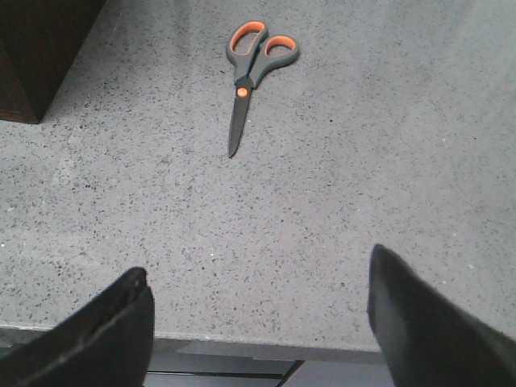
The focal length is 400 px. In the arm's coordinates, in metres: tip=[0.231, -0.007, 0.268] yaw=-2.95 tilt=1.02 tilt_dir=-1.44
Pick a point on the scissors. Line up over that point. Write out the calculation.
Scissors: pixel (253, 64)
Going straight down, the gripper lands: below the image
Gap right in the image ≈ 0.009 m
Gap up in the image ≈ 0.319 m
Image right, in the arm's axes = (cos(yaw), sin(yaw)) = (cos(-2.95), sin(-2.95)) = (-0.982, -0.190)
Image up, in the arm's axes = (-sin(yaw), cos(yaw)) = (0.190, -0.982)
Move = gap right × image right + gap up × image up = 0.009 × (-0.982, -0.190) + 0.319 × (0.190, -0.982) = (0.052, -0.315) m
Goal = tip + move = (0.231, -0.007) + (0.052, -0.315) = (0.283, -0.322) m
Length of the move = √(0.052² + (-0.315)²) = 0.319 m
Already lined up (within 0.02 m)? 0.319 ≥ 0.02, so no
